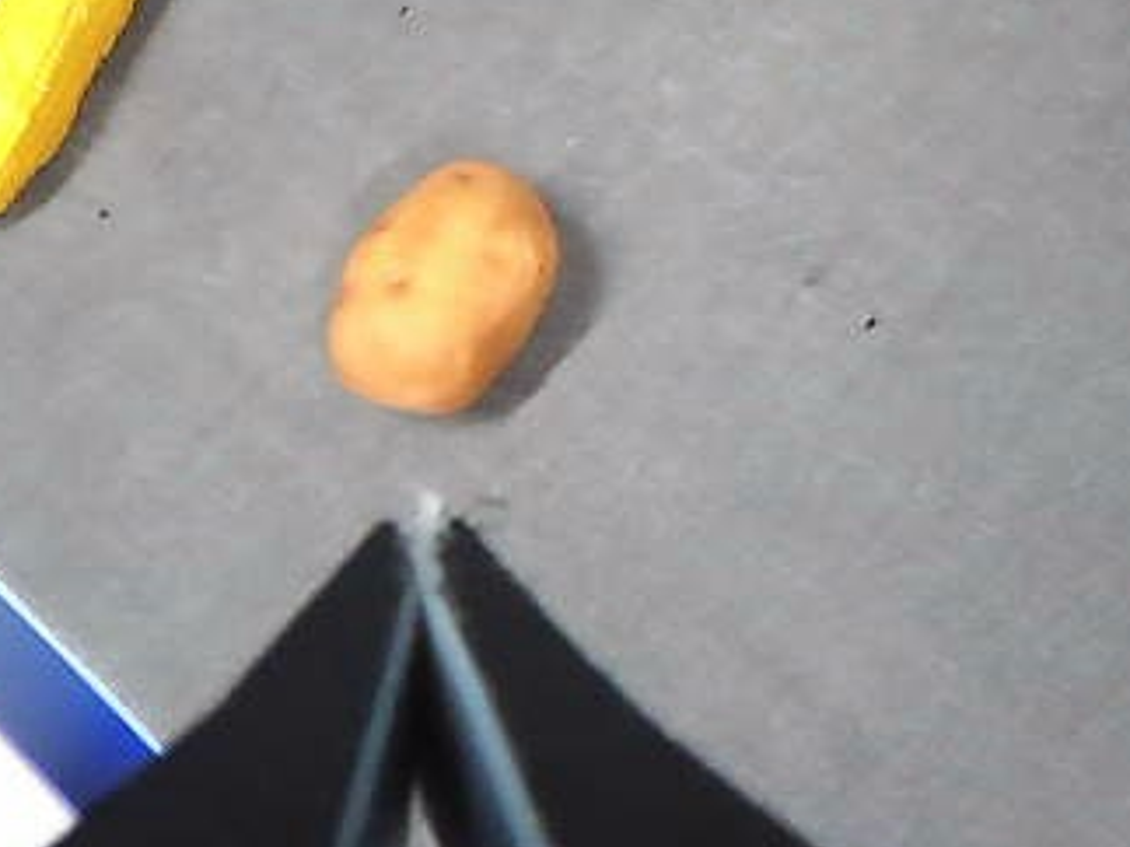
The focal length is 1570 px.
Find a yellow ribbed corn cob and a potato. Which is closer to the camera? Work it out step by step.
Yellow ribbed corn cob: at (61, 12), depth ≈ 57.9 cm
Potato: at (449, 278), depth ≈ 49.0 cm
Depths: 49.0 < 57.9
Closer to the camera: potato
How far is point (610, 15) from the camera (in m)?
0.592
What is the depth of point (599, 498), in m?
0.505
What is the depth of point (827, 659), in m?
0.471
